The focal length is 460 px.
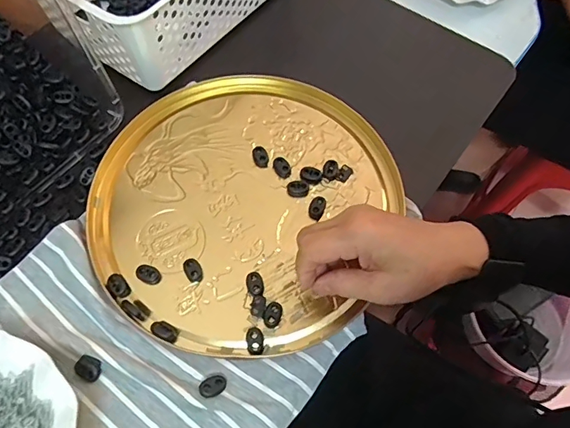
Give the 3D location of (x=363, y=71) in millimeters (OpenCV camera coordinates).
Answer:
(125, -227, 728)

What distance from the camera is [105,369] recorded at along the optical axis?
377mm

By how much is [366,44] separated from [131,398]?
566mm

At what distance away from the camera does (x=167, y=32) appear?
465mm

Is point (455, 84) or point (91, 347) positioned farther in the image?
point (455, 84)

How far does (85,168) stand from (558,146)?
83.8 cm

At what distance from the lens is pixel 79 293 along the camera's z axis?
40.0 cm

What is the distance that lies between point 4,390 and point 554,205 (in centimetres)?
139.2

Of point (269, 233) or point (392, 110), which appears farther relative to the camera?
point (392, 110)

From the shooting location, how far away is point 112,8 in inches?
22.34

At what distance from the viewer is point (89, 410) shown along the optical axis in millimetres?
364

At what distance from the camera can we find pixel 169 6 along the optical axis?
1.450 ft

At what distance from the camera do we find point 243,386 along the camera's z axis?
37.6cm

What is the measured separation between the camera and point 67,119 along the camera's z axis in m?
0.47

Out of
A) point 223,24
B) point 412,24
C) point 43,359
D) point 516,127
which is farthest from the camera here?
point 516,127

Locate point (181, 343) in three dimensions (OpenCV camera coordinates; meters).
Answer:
(-0.088, 0.111, 0.390)

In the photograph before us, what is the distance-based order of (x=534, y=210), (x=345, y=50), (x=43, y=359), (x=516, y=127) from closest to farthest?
(x=43, y=359)
(x=345, y=50)
(x=516, y=127)
(x=534, y=210)

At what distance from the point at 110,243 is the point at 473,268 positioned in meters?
0.32

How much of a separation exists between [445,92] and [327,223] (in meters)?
0.43

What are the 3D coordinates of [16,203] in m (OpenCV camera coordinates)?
(-0.258, -0.010, 0.439)

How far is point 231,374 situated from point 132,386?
80 millimetres

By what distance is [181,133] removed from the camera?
484 mm

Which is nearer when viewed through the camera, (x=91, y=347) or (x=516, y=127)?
(x=91, y=347)
